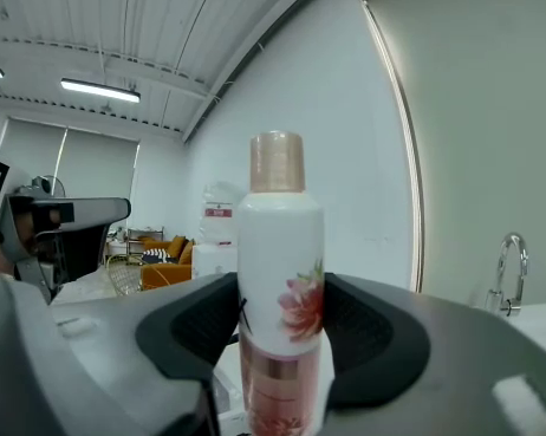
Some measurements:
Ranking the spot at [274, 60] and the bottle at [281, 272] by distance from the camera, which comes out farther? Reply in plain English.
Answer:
Given the spot at [274, 60] and the bottle at [281, 272], the farther one from the lens is the spot at [274, 60].
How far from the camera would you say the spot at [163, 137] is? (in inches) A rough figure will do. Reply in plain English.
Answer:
The spot at [163, 137] appears at a camera distance of 137 inches.
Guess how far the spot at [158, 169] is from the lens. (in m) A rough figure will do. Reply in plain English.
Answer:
Along the camera's viewing axis, the spot at [158, 169] is 3.47 meters out.
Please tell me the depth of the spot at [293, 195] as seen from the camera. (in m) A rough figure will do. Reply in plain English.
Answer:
The spot at [293, 195] is at a depth of 0.09 meters.
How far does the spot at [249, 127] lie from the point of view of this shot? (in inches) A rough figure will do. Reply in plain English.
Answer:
From the lens, the spot at [249, 127] is about 54 inches away.
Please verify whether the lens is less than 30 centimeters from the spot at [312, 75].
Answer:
no
